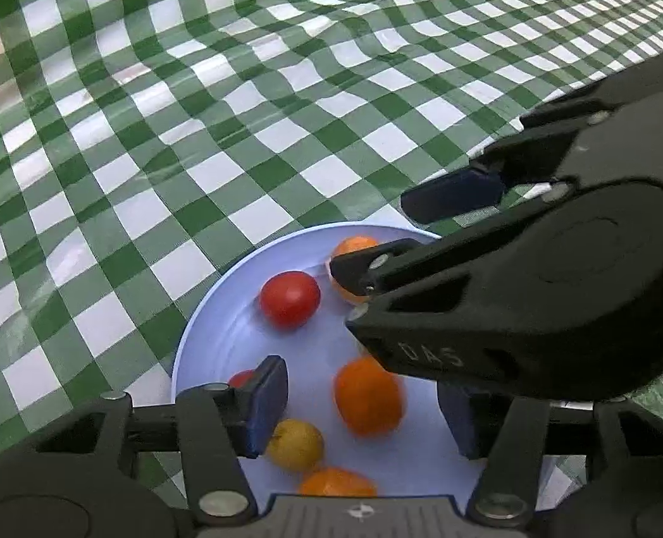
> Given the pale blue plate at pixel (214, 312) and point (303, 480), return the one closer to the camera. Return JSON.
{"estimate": "point (303, 480)"}
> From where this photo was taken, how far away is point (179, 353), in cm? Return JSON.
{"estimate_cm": 23.0}
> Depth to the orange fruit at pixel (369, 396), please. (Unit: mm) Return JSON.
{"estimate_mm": 219}
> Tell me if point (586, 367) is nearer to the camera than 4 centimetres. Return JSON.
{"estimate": false}
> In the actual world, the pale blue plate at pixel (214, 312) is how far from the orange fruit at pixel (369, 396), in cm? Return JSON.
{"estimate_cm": 9.5}
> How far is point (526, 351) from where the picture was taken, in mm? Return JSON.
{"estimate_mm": 74}
